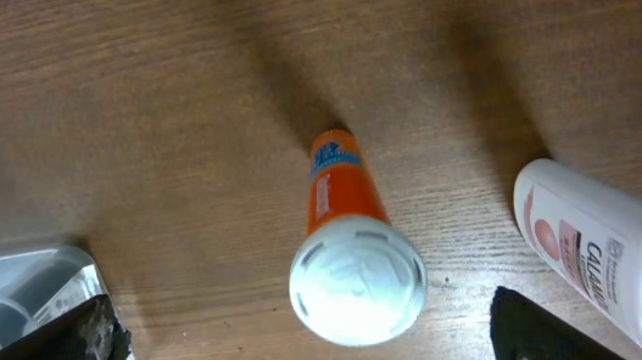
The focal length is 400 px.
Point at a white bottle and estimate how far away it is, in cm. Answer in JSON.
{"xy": [606, 238], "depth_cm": 15.1}
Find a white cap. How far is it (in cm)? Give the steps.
Location: (357, 282)
Opposite edges: (303, 246), (414, 320)
Apparent size = √((414 - 303)² + (320 - 246)²) = 133 px
Actual size ≈ 3.4 cm
Distance = focal length · actual size / apparent size = 400 · 3.4 / 133 = 10.2 cm
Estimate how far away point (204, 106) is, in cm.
22.4
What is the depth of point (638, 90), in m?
0.206
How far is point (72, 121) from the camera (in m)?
0.232
